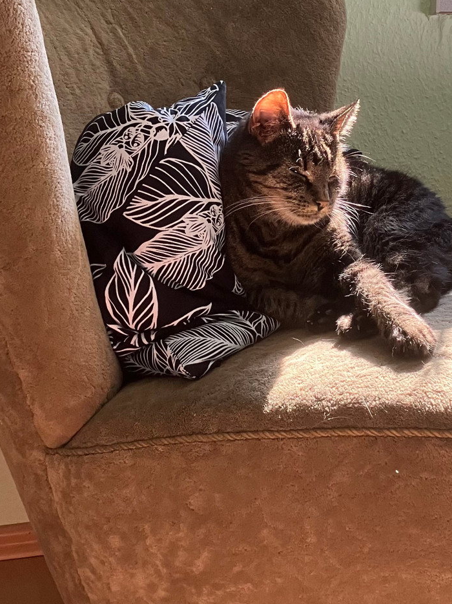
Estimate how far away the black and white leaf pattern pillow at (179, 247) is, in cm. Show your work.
Edges: (139, 102), (198, 377)
True span ~ 30.2 cm
Apparent span = sqrt((198 - 139)**2 + (377 - 102)**2) = 281 px
Focal length ~ 930 px
Distance = focal length * true span / apparent span = 930 * 30.2 / 281 = 100.0 cm
